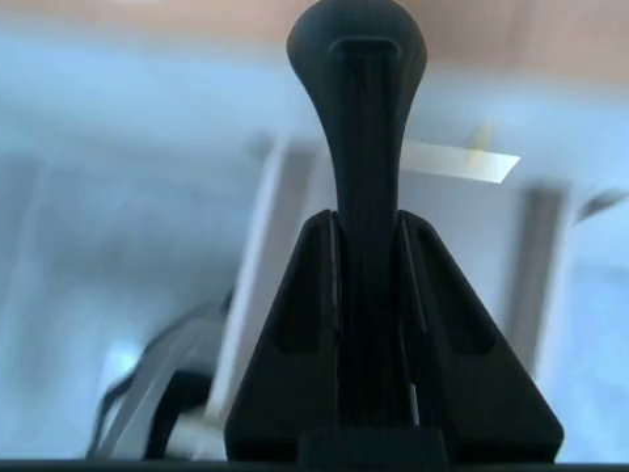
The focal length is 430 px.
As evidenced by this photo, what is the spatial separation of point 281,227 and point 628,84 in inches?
16.20

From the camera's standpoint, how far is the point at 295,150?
1.553ft

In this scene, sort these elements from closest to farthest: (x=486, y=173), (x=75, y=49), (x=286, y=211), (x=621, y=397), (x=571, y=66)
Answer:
(x=571, y=66) → (x=75, y=49) → (x=486, y=173) → (x=286, y=211) → (x=621, y=397)

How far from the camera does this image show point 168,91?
0.36 meters

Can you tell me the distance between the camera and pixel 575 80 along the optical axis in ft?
0.73

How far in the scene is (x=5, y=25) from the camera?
31.2cm

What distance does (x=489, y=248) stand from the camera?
550mm

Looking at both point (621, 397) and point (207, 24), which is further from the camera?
point (621, 397)

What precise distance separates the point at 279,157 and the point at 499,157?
254 millimetres

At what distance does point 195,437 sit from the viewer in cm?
50.0

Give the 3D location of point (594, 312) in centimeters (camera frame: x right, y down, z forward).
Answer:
(60.2, 16.5, 88.1)

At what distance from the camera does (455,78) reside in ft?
0.78

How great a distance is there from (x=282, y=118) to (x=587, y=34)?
0.23 metres

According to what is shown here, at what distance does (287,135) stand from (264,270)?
0.18 m

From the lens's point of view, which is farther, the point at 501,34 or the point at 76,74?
the point at 76,74

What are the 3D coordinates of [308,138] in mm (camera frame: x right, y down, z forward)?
(-5, -99, 434)

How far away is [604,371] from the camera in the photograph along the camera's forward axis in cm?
86.8

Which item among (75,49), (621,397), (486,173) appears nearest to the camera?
(75,49)

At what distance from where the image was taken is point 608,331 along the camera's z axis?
2.861 feet

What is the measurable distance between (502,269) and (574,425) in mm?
593

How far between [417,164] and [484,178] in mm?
74

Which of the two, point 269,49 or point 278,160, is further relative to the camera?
point 278,160

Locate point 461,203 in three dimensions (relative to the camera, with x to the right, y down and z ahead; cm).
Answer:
(18.1, -3.9, 51.2)
